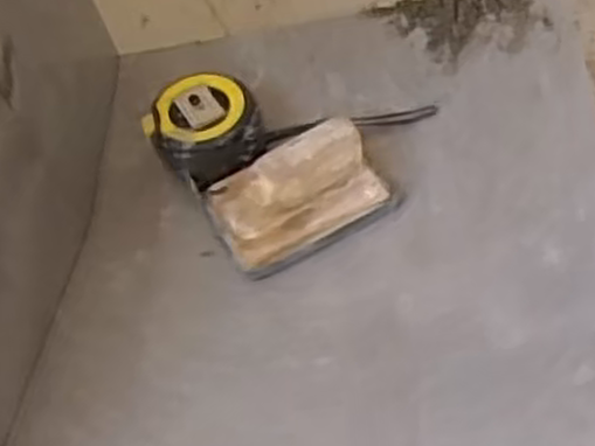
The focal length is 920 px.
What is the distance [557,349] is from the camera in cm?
49.6

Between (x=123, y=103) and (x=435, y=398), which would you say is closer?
(x=435, y=398)

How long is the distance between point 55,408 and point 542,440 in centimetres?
26.1

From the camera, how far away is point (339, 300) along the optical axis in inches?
21.08

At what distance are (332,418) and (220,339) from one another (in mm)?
84

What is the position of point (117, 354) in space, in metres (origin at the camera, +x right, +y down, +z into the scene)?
(-0.101, 0.074, 0.530)

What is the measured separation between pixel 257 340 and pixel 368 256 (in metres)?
0.083

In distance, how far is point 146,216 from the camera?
58.6 cm

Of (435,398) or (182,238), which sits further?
(182,238)

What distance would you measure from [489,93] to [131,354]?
0.942 ft

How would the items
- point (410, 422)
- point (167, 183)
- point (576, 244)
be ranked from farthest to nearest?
point (167, 183) → point (576, 244) → point (410, 422)

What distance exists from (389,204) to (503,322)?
103 mm

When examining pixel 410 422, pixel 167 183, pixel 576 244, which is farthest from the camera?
pixel 167 183

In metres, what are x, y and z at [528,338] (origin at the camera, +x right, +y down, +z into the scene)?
(0.127, 0.063, 0.503)

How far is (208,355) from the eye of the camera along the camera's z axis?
52.6cm

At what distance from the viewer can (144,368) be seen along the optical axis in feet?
1.719

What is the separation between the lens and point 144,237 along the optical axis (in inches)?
22.72

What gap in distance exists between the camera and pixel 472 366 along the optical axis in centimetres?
49.7

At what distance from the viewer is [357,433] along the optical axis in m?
0.484

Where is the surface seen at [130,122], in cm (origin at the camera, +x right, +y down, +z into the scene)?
(-11.2, -6.8, 62.8)

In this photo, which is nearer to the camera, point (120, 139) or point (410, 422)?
point (410, 422)

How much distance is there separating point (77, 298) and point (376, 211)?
0.184 m

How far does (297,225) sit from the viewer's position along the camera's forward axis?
548 millimetres
